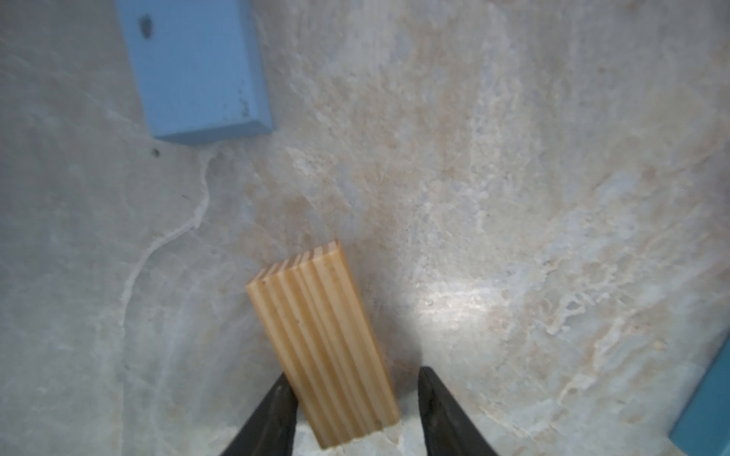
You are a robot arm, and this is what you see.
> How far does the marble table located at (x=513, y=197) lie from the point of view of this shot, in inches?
3.4 inches
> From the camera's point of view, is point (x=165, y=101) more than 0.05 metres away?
yes
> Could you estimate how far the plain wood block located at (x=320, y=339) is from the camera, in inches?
3.0 inches
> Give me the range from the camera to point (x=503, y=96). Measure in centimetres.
7.9 centimetres
